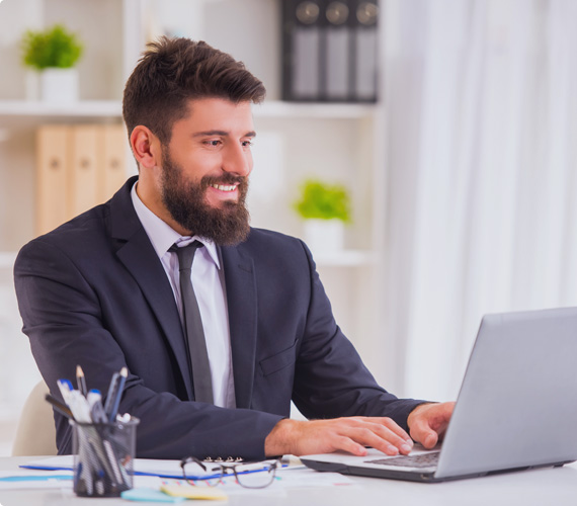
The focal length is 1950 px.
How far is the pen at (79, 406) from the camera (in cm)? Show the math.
Edges: (73, 389), (90, 423)
Physical span across the line of sight ≈ 5.9 cm
Span in the image = √((90 − 73)² + (423 − 389)²) = 38 px
Distance from the camera = focal length × physical span / span in the image = 1950 × 5.9 / 38 = 302.8 cm
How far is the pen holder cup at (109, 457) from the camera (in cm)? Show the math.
Edges: (104, 423), (104, 497)
Physical span across the line of sight ≈ 11.4 cm
Span in the image = 497 − 423 = 74 px
Distance from the camera = focal length × physical span / span in the image = 1950 × 11.4 / 74 = 300.4 cm
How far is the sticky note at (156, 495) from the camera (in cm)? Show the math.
Edges: (120, 495), (185, 499)
Physical span across the line of sight ≈ 10.0 cm
Span in the image = √((185 − 120)² + (499 − 495)²) = 65 px
Distance from the camera = focal length × physical span / span in the image = 1950 × 10.0 / 65 = 300.0 cm
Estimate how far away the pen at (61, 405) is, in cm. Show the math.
Edges: (44, 397), (72, 415)
Physical span across the line of sight ≈ 5.2 cm
Span in the image = √((72 − 44)² + (415 − 397)²) = 33 px
Distance from the camera = focal length × physical span / span in the image = 1950 × 5.2 / 33 = 307.3 cm
